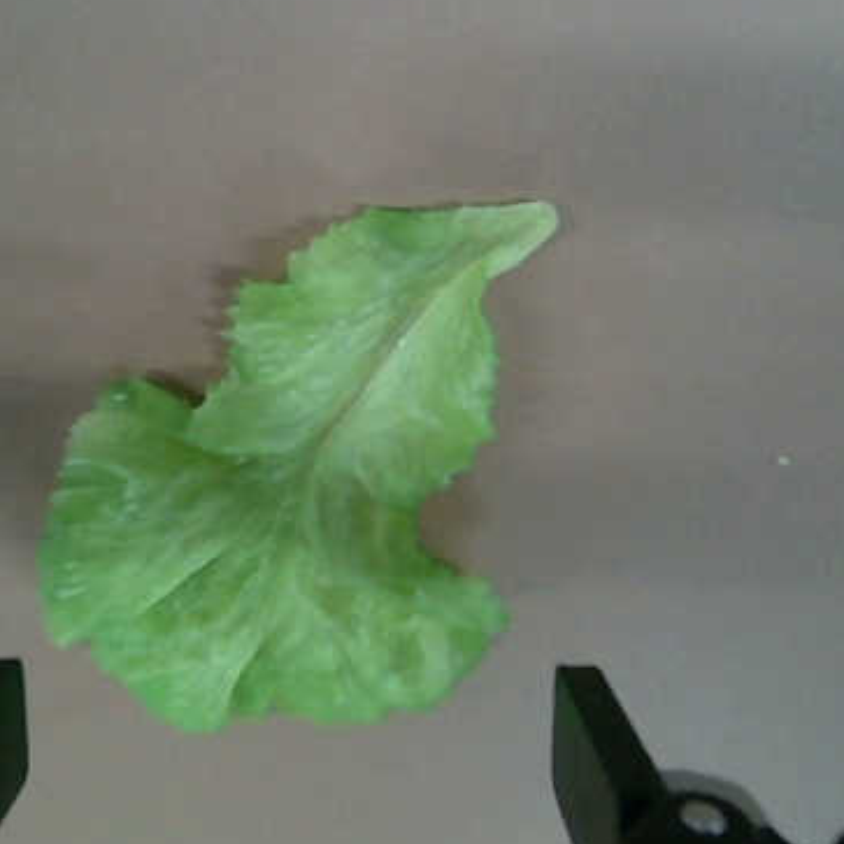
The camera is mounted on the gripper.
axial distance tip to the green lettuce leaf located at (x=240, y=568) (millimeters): 61
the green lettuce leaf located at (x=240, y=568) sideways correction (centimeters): 2 to the left
